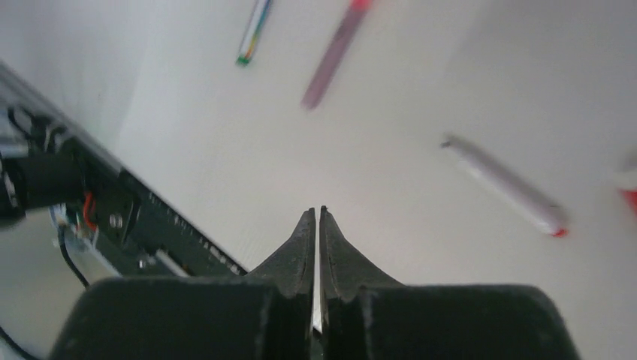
If the photo were rotated 90 degrees clockwise, which would be further left: the white pen at (525, 199) or the purple-capped pen at (345, 26)?
The white pen.

Which side of the gripper, right or left, faces toward the white pen at (525, 199) in the camera image?
Right.

If you cut out the purple-capped pen at (345, 26) and the white pen at (525, 199) and pasted them in a row keeping their left-to-right order, which would be leftmost, the white pen at (525, 199) or the purple-capped pen at (345, 26)?
The purple-capped pen.

